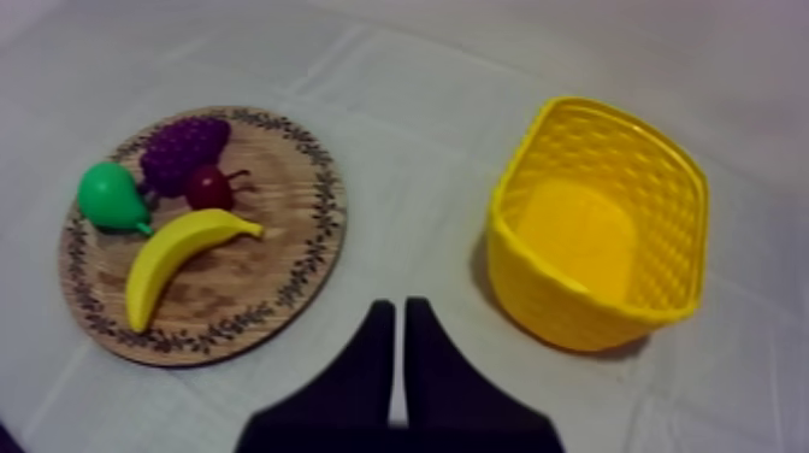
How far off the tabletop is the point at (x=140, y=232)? about 0 millimeters
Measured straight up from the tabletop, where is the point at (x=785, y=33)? about 203 millimeters
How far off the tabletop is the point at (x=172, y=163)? about 44 millimeters
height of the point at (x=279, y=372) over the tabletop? about 0 millimeters
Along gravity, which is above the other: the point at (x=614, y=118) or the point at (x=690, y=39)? the point at (x=690, y=39)
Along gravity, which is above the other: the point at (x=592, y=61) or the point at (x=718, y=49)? the point at (x=718, y=49)
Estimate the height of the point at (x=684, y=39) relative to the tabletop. about 119 millimeters
